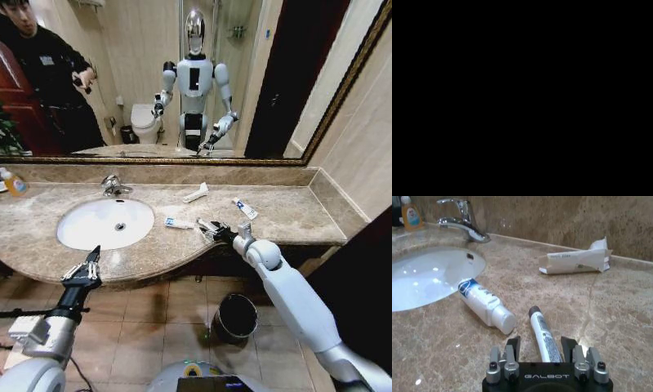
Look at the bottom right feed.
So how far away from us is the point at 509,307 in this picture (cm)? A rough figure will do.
about 31 centimetres

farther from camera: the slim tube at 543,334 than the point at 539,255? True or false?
false

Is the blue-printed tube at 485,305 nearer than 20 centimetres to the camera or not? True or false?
false

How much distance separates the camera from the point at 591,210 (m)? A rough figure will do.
about 0.40 metres

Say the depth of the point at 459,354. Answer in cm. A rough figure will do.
about 25 centimetres

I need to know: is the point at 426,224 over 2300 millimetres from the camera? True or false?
false

